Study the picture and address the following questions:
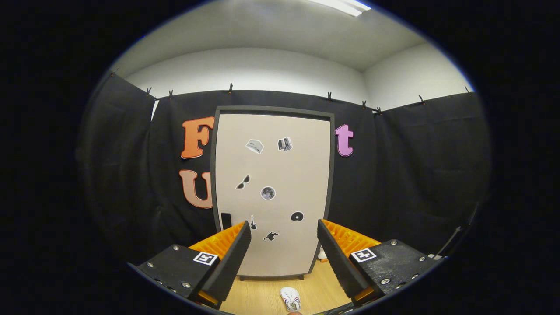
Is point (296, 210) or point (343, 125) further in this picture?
point (343, 125)

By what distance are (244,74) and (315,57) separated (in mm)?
995

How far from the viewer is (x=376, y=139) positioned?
1.113 meters

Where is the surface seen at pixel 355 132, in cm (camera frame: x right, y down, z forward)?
(62.5, -31.2, 112.9)

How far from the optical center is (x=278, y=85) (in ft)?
4.103

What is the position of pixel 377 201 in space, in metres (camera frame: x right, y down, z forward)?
(0.832, 0.391, 1.042)

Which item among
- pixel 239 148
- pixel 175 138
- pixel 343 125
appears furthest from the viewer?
pixel 343 125

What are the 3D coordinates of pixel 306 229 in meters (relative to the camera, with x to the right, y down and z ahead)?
(0.077, 0.259, 0.438)

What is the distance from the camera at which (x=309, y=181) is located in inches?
17.01

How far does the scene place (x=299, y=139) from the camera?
0.426 meters

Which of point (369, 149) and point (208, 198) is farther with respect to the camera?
point (369, 149)

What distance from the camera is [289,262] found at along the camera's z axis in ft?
1.445

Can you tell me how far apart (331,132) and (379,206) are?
3.409 feet

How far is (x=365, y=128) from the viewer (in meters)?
1.148

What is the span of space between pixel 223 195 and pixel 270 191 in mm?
145

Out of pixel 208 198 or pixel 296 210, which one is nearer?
pixel 296 210

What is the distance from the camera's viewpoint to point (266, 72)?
4.021 feet

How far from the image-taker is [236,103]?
0.915m

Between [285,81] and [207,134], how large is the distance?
101.6 cm

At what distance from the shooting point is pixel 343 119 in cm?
111.5

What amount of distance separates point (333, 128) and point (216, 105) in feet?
2.829

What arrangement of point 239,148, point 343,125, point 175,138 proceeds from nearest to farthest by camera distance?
point 239,148
point 175,138
point 343,125

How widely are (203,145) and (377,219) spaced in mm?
1555
